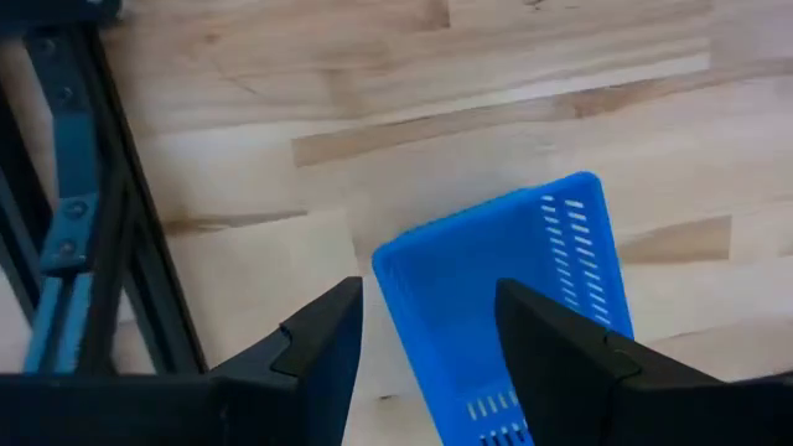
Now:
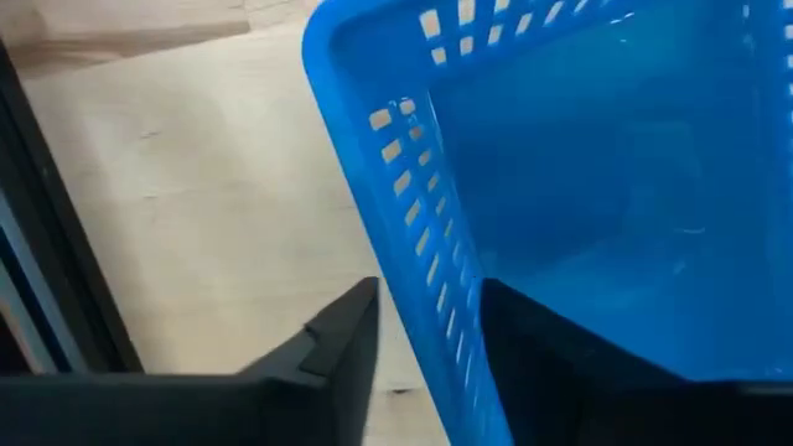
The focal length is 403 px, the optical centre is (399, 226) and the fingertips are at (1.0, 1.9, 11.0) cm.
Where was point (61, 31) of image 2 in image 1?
[197, 214]
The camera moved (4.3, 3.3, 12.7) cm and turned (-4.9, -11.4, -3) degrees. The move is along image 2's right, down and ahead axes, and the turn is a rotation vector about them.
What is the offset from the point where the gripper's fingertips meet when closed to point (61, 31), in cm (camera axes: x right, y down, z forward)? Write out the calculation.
Same point in image 1: (197, 214)
Lens distortion: small
Corrected for the turn = (197, 214) rotated by (4.9, 11.4, 3) degrees = (290, 174)
Parallax in x = 290 - 61 = 229 px
Pixels from centre = 290 - 399 = -109 px
Depth = (focal length * move right - pixels from centre * move ahead) / parallax = (403 * 4.3 - (-109) * 12.7) / 229 = (1732.9 - (-1384.3)) / 229 = 3117.2 / 229 = 13.6 cm
Right of the camera ≈ -11.6 cm
Down from the camera ≈ -6.7 cm
From the fingertips = (right, down, depth) - fingertips = (-11.6, -6.7, 13.6) - (1.0, 1.9, 11.0) = (-12.6, -8.6, 2.6) cm
Between the fingers? no
